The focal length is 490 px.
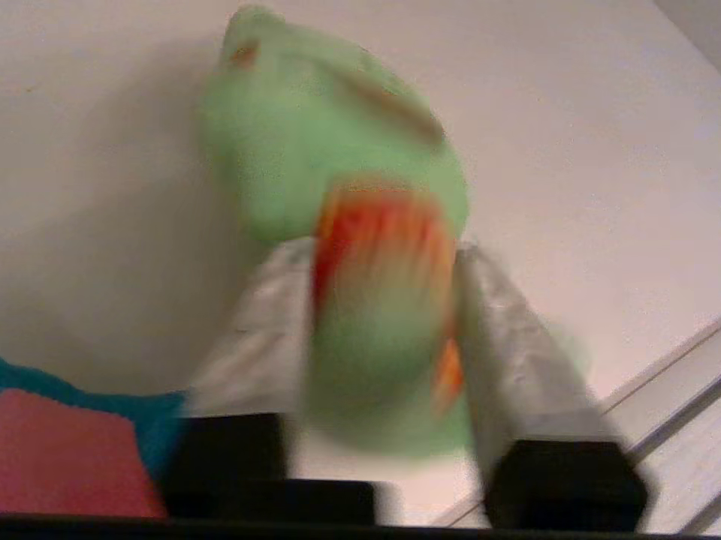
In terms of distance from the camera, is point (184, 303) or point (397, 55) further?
point (397, 55)

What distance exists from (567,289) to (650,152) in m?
0.14

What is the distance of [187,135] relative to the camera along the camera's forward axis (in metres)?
0.26

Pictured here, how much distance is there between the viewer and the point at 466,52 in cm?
35.9

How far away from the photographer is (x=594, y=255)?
1.032ft

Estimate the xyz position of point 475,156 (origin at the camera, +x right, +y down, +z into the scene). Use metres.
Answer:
(0.074, -0.074, 0.323)

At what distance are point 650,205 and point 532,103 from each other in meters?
0.11

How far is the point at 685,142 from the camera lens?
37.5 cm

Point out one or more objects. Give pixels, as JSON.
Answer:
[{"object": "green soft toy", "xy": [334, 150]}]

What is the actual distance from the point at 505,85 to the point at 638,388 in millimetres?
219

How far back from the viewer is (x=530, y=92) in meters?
0.36

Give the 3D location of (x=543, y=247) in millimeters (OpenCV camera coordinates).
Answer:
(112, -14, 308)

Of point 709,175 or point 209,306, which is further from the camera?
point 709,175

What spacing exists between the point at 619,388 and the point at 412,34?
10.57 inches

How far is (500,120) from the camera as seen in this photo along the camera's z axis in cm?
34.1

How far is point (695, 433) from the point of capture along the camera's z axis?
0.28 meters

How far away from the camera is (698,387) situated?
29.7cm

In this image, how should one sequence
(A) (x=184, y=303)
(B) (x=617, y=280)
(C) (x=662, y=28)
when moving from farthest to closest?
(C) (x=662, y=28) > (B) (x=617, y=280) > (A) (x=184, y=303)
